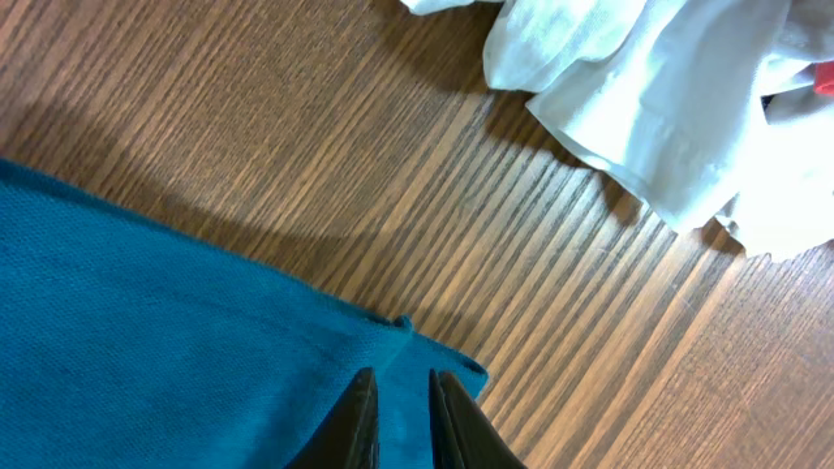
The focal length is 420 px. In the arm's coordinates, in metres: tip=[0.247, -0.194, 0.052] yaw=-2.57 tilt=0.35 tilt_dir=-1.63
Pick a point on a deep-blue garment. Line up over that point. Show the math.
Deep-blue garment: at (180, 357)
Going straight down, the gripper lands at: (376, 303)
Offset right in the picture ≈ -0.067 m
Offset up in the picture ≈ -0.015 m
Picture right, in the arm's axes = (cos(yaw), sin(yaw)) = (cos(-2.57), sin(-2.57)) = (-0.841, -0.541)
Picture up, in the arm's axes = (-sin(yaw), cos(yaw)) = (0.541, -0.841)
Move = offset right × picture right + offset up × picture up = -0.067 × (-0.841, -0.541) + (-0.015) × (0.541, -0.841) = (0.048, 0.049) m
New position = tip + move = (0.247, -0.194) + (0.048, 0.049) = (0.295, -0.145) m
Distance to move = √(0.048² + 0.049²) = 0.069 m
Already lined up (within 0.02 m)? 0.069 ≥ 0.02, so no
